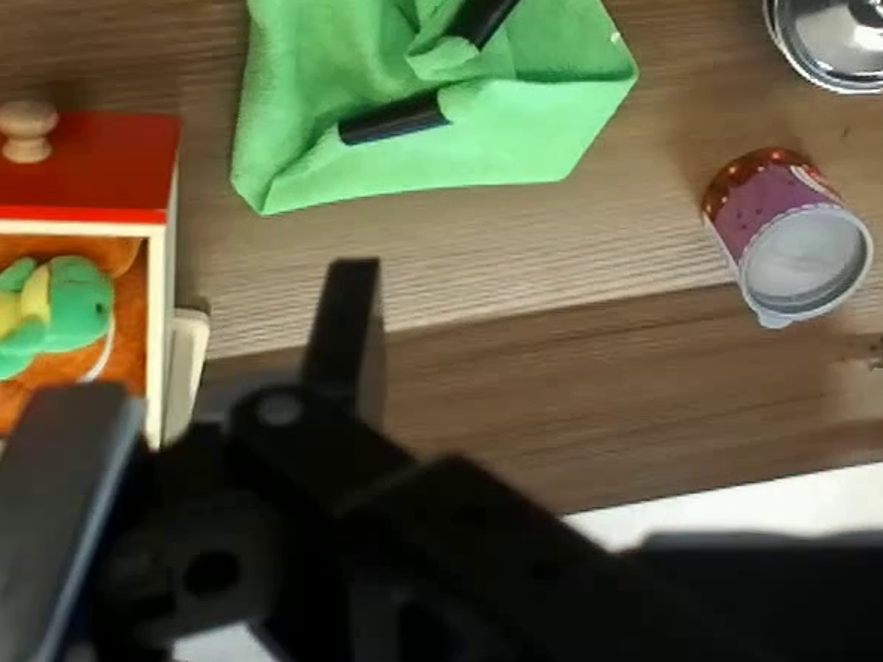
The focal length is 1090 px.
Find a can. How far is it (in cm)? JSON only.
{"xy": [792, 237], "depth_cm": 53.2}
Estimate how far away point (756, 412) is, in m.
0.653
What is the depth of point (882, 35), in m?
0.483
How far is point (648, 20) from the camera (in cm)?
50.2
